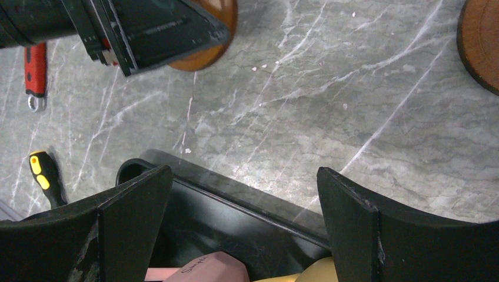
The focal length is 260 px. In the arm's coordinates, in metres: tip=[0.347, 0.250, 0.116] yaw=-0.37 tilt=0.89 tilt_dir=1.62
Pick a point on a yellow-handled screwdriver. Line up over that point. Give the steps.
Yellow-handled screwdriver: pixel (44, 170)
Spot straight below the gripper: (298, 151)
Offset right in the picture ≈ -0.399 m
Offset up in the picture ≈ -0.051 m
Picture right, in the arm's axes = (cos(yaw), sin(yaw)) = (cos(-0.37), sin(-0.37)) = (0.932, -0.362)
Picture up, in the arm's axes = (-sin(yaw), cos(yaw)) = (0.362, 0.932)
Move = offset right × picture right + offset up × picture up = -0.399 × (0.932, -0.362) + (-0.051) × (0.362, 0.932) = (-0.390, 0.097) m
Goal = tip + move = (0.347, 0.250) + (-0.390, 0.097) = (-0.043, 0.347) m
Length of the move = √((-0.390)² + 0.097²) = 0.402 m
Already lined up (within 0.02 m)? 0.402 ≥ 0.02, so no
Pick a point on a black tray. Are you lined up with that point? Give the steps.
Black tray: pixel (212, 223)
Spot straight below the gripper: (298, 151)
Offset right in the picture ≈ -0.100 m
Offset up in the picture ≈ -0.089 m
Picture right, in the arm's axes = (cos(yaw), sin(yaw)) = (cos(-0.37), sin(-0.37)) = (0.932, -0.362)
Picture up, in the arm's axes = (-sin(yaw), cos(yaw)) = (0.362, 0.932)
Move = offset right × picture right + offset up × picture up = -0.100 × (0.932, -0.362) + (-0.089) × (0.362, 0.932) = (-0.125, -0.047) m
Goal = tip + move = (0.347, 0.250) + (-0.125, -0.047) = (0.222, 0.203) m
Length of the move = √((-0.125)² + (-0.047)²) = 0.134 m
Lined up (within 0.02 m)? 0.134 ≥ 0.02, so no
